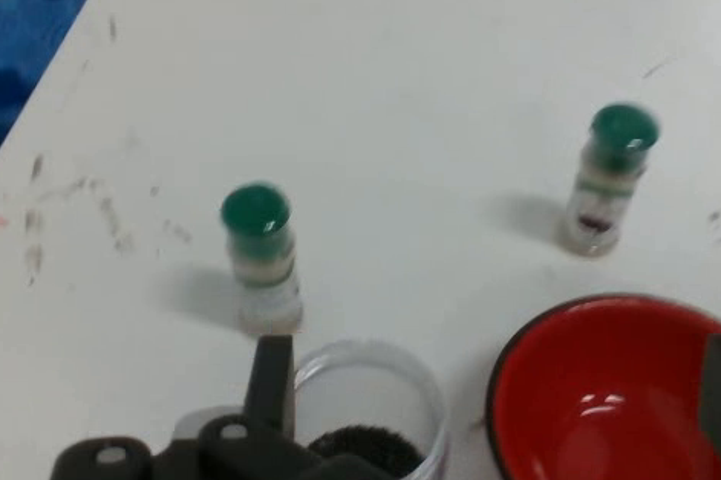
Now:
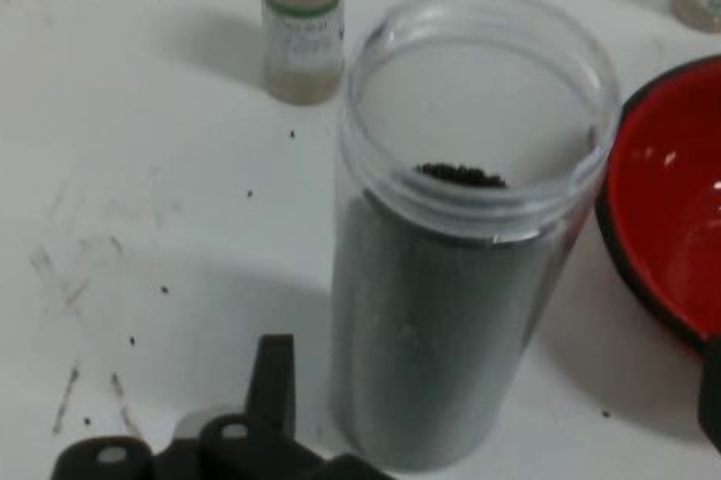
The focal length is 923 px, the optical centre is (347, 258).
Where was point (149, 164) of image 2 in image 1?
[153, 401]
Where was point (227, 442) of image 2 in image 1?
on the gripper
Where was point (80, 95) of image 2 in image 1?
[98, 347]
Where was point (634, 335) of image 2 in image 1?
out of view
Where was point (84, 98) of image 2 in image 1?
[101, 349]
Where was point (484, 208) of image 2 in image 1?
out of view
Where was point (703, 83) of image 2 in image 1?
[566, 323]
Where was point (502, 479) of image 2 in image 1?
out of view
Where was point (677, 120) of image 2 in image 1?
[550, 351]
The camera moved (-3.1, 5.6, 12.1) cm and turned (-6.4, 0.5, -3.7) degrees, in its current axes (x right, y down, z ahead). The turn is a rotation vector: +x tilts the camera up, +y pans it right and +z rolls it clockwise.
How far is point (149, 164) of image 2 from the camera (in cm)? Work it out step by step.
Same point in image 1: (153, 401)
Lens distortion: small
With the camera's turn undone = (153, 401) rotated by (6.4, -0.5, 3.7) degrees = (141, 284)
Shift in y = 284 - 164 = 120 px
Pixels from centre = 284 - 258 = 26 px
Depth = (focal length * move down - pixels from centre * move ahead) / shift = (923 * 5.6 - 26 * 12.1) / 120 = (5168.8 - 314.6) / 120 = 4854.2 / 120 = 40.5 cm
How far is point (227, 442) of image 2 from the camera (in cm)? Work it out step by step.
Same point in image 1: it moves with the camera, so can't triangulate
Estimated depth: about 13.6 cm
